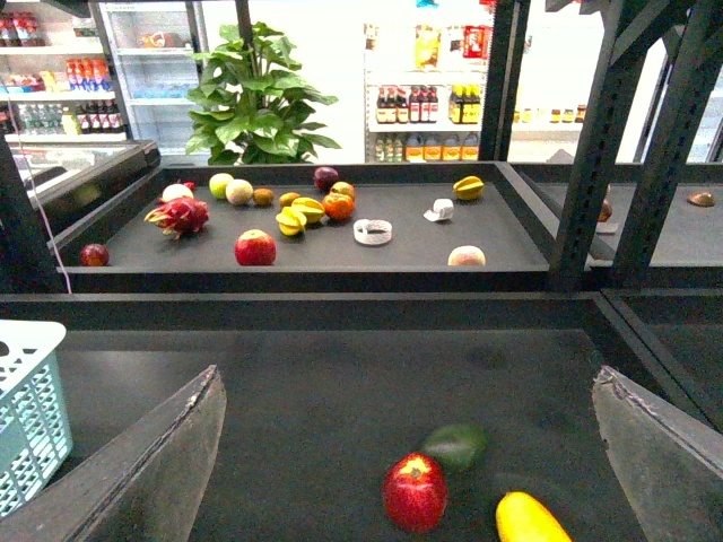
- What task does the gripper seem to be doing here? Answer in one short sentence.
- It seems to be picking up or sorting fruit in a shop.
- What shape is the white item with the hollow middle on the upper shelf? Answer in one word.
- Ring
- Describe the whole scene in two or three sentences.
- A dark display stand in what looks like a shop holds assorted produce, with a few pieces on the near tray and many more on the shelf behind it. Part of a pale perforated basket shows at the left edge, and two gripper fingers reach in from the lower corners. In the background there are shelves of bottled drinks and a large leafy green plant.
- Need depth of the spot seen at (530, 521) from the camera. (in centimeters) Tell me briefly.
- Approximately 48.9 centimeters.
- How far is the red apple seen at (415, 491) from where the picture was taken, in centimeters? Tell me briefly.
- Maybe 50.2 centimeters.
